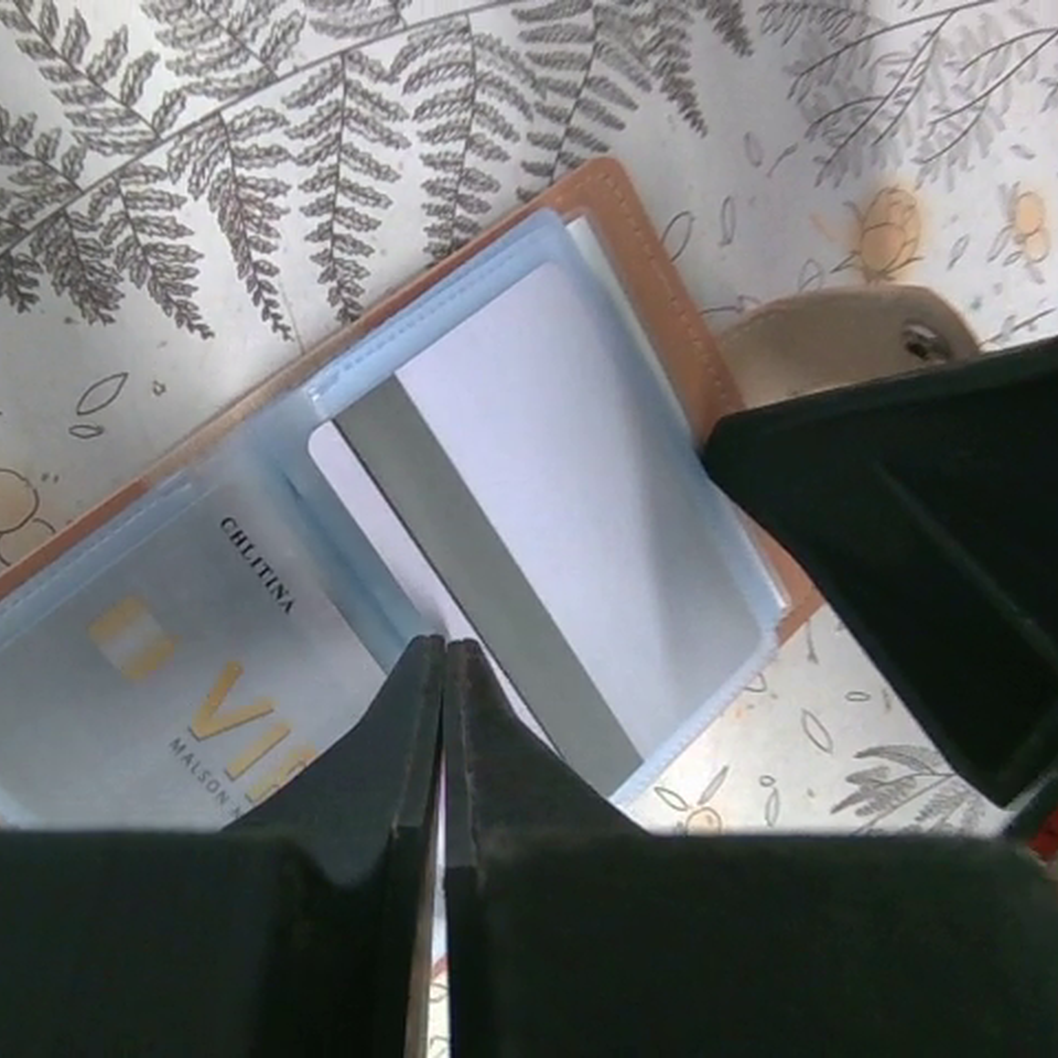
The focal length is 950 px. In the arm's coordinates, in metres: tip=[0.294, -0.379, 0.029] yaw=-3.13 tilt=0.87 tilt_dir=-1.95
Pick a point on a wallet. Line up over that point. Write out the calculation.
Wallet: at (446, 486)
Spot straight below the gripper: (400, 635)
Offset right in the picture ≈ 0.004 m
Offset up in the picture ≈ 0.027 m
Picture right, in the arm's axes = (cos(yaw), sin(yaw)) = (cos(-3.13), sin(-3.13)) = (-1.000, -0.012)
Picture up, in the arm's axes = (-sin(yaw), cos(yaw)) = (0.012, -1.000)
Move = offset right * picture right + offset up * picture up = 0.004 * (-1.000, -0.012) + 0.027 * (0.012, -1.000) = (-0.004, -0.027) m
New position = tip + move = (0.294, -0.379) + (-0.004, -0.027) = (0.290, -0.406) m
Distance to move = sqrt((-0.004)^2 + (-0.027)^2) = 0.027 m
Lined up already (within 0.02 m)? 0.027 >= 0.02, so no
